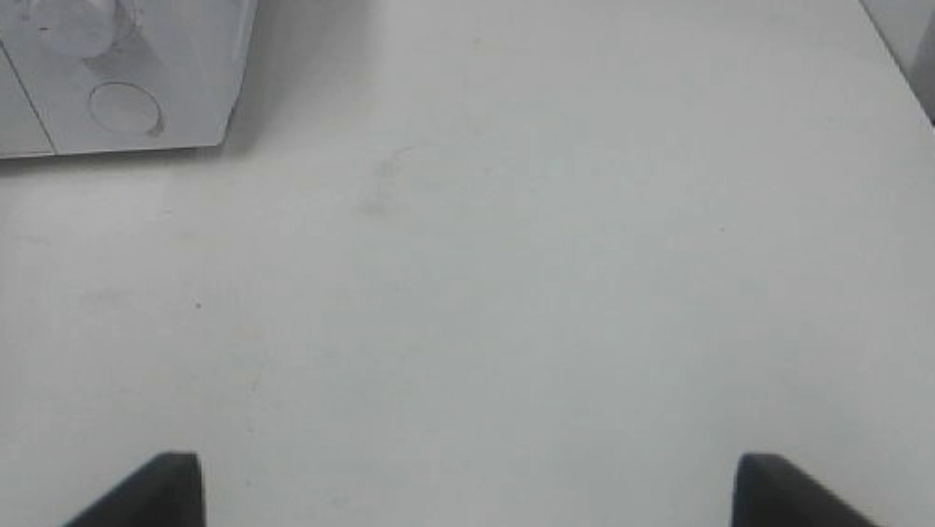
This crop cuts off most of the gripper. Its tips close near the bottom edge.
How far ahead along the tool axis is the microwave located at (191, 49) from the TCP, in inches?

15.1 inches more.

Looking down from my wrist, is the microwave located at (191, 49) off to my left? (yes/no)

Yes

